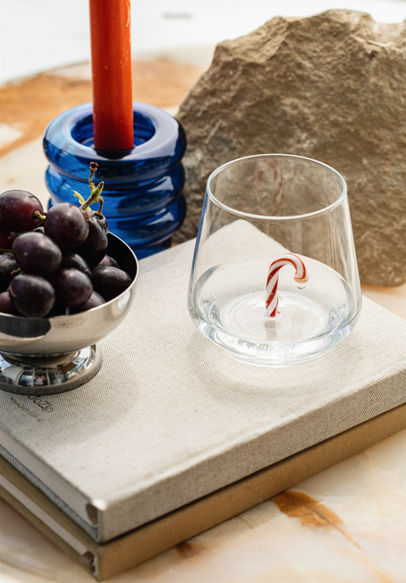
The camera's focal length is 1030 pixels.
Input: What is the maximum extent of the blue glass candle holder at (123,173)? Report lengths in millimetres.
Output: 102 mm
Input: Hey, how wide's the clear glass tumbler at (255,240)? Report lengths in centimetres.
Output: 8.8 cm
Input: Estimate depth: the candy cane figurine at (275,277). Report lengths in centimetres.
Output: 55.6 cm
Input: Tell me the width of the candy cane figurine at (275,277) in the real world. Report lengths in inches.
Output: 0.8 in
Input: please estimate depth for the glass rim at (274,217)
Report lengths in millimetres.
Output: 497 mm
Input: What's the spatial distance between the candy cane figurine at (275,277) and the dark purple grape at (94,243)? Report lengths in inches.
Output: 4.2 in
